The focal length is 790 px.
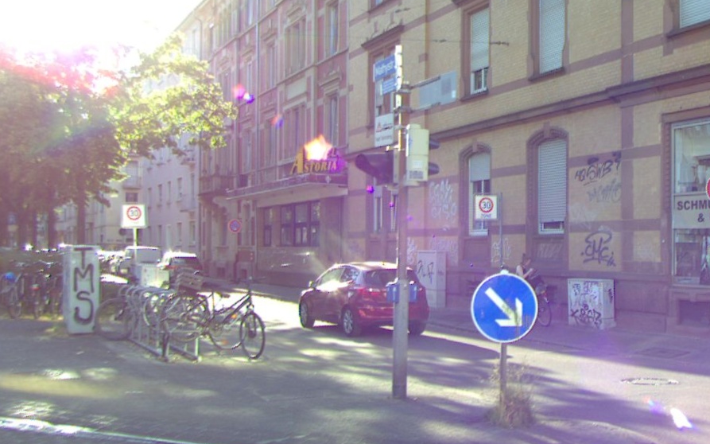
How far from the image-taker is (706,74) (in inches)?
552

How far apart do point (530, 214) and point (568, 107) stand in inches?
109

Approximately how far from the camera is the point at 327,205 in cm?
3090

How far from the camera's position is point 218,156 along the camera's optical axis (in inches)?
1762

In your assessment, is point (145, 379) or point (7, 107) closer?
point (145, 379)

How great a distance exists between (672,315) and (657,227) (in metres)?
1.69

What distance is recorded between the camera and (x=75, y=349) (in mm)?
13218

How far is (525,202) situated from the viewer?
19.2 m

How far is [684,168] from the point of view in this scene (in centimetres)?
1473

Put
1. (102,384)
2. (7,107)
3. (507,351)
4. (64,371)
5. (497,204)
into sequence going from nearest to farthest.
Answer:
(102,384), (64,371), (507,351), (497,204), (7,107)

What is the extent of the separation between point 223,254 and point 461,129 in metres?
24.2

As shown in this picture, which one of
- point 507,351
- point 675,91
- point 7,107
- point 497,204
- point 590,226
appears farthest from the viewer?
point 7,107

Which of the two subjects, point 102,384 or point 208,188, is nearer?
point 102,384

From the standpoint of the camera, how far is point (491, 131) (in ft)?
67.8

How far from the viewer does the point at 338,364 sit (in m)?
11.5

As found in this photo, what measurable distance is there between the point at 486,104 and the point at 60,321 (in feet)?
37.4

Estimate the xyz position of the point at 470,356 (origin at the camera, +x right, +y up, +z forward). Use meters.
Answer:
(1.80, -2.02, 12.10)

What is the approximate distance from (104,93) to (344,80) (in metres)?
8.31

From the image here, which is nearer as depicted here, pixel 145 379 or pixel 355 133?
pixel 145 379

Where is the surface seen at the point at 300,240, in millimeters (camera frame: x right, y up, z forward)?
(-2240, -783, 33894)

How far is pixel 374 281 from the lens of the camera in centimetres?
1556

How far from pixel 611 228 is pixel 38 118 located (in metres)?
20.7

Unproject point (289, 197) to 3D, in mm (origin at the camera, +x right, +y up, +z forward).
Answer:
(-2678, 981, 34300)
